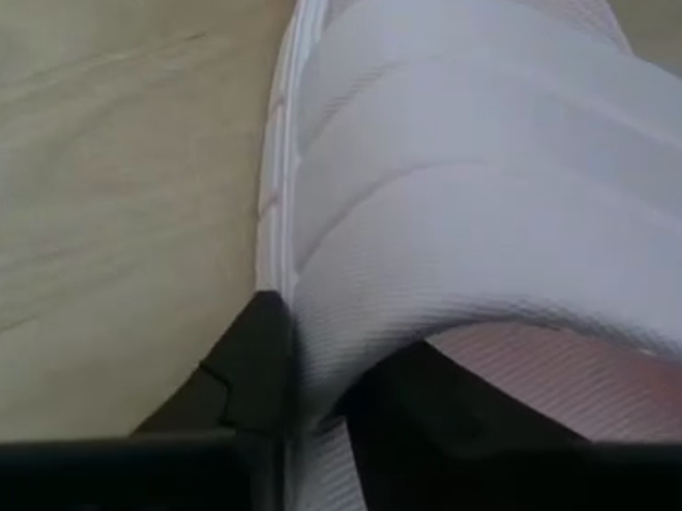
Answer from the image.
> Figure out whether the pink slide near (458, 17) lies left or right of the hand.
right
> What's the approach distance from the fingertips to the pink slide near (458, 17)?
approximately 0.062 metres
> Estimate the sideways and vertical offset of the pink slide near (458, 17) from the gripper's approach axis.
right 0.037 metres / up 0.053 metres
